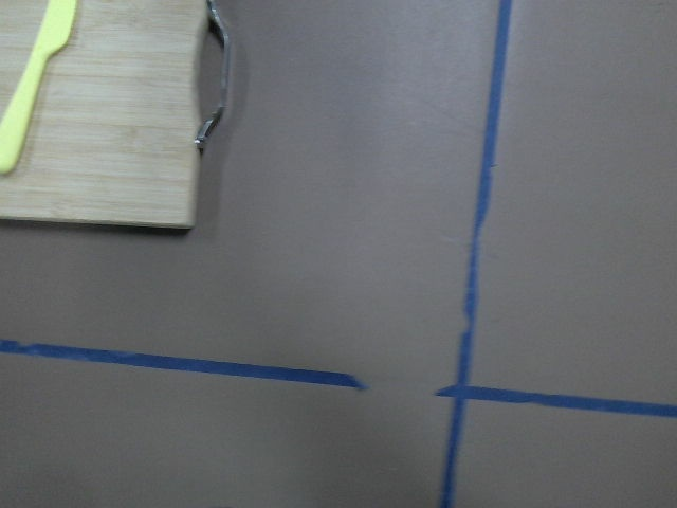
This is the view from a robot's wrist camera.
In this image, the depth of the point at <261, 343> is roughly 0.381 m.
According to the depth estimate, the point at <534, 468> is 0.380 m from the camera.
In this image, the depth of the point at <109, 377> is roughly 0.378 m.
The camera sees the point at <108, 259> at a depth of 0.381 m.
